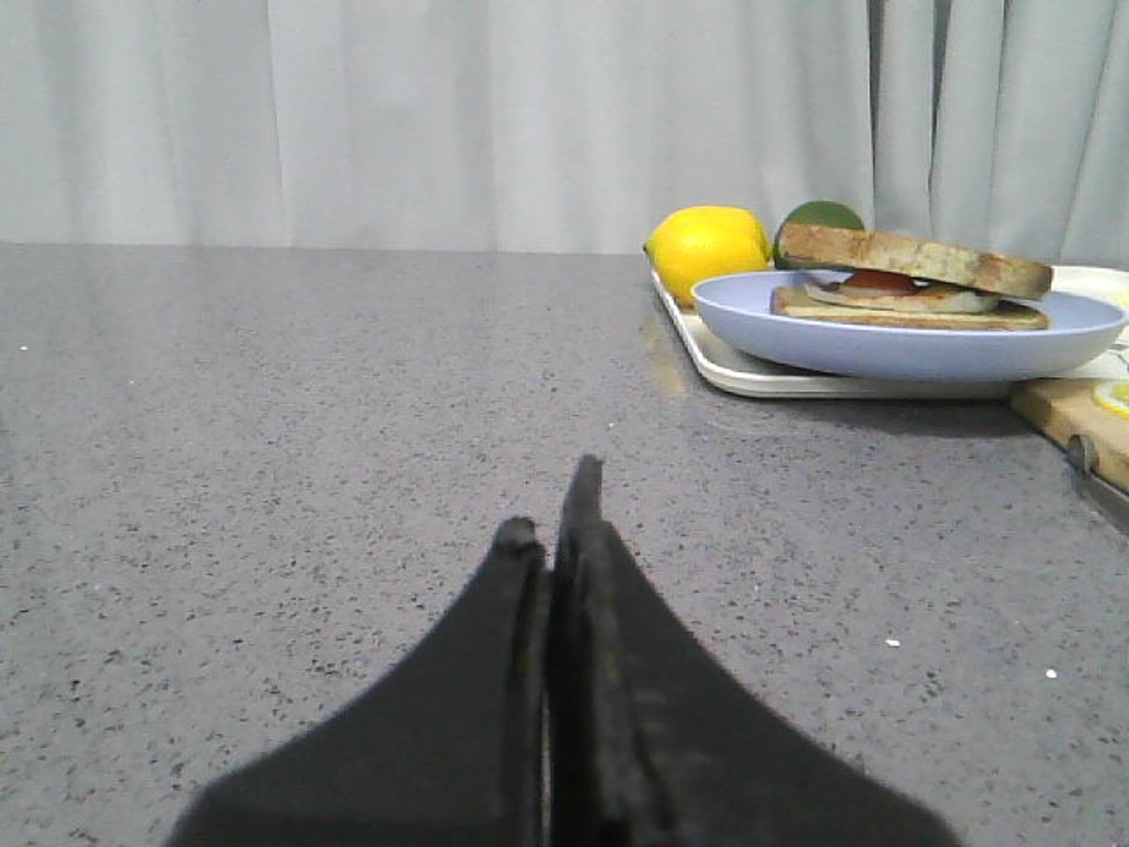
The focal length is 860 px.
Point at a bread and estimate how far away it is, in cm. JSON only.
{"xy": [808, 246], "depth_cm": 47.1}
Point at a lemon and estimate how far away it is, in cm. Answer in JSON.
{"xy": [702, 242], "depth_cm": 58.7}
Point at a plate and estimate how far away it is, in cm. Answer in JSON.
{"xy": [785, 343], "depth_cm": 41.9}
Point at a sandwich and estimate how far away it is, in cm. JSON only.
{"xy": [914, 283], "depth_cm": 47.3}
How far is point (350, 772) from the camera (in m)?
0.058
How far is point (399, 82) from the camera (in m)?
0.714
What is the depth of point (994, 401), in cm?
45.1
